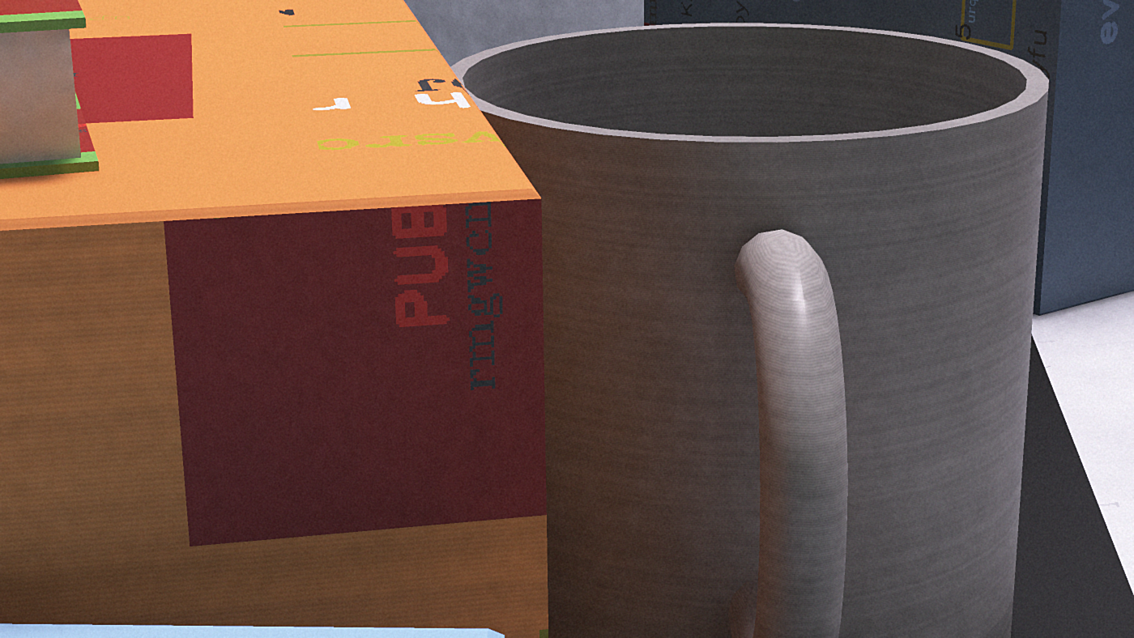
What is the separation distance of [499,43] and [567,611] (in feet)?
10.984

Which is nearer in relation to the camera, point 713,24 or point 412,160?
point 412,160

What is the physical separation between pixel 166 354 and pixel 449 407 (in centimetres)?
2.7

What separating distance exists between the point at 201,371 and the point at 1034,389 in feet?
0.822

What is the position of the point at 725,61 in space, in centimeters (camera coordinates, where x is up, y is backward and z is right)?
(4.2, -31.5, 2.6)

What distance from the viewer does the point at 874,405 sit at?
24.8cm

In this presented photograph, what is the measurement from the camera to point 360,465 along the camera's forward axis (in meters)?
0.183

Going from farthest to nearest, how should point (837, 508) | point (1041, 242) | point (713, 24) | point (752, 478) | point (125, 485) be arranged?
1. point (1041, 242)
2. point (713, 24)
3. point (752, 478)
4. point (837, 508)
5. point (125, 485)

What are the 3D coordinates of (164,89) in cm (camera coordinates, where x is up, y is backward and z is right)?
(2.7, -22.4, -4.7)

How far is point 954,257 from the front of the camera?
0.813 ft

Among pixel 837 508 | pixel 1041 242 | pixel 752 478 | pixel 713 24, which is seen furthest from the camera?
pixel 1041 242

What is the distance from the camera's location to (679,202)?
0.239 m

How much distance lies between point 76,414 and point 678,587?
10.3 centimetres

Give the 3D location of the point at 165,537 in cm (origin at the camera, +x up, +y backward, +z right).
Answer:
(-2.1, -18.1, -3.8)

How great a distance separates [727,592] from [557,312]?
0.043 meters

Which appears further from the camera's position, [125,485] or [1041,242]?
[1041,242]

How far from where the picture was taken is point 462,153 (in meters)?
0.192

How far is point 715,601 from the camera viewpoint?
255 millimetres

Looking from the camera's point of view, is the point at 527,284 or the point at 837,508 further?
the point at 837,508

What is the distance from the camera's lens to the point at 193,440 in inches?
7.04

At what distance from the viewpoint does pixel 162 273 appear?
17.3cm

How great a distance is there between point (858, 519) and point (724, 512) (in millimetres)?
18

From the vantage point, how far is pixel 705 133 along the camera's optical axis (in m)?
0.319
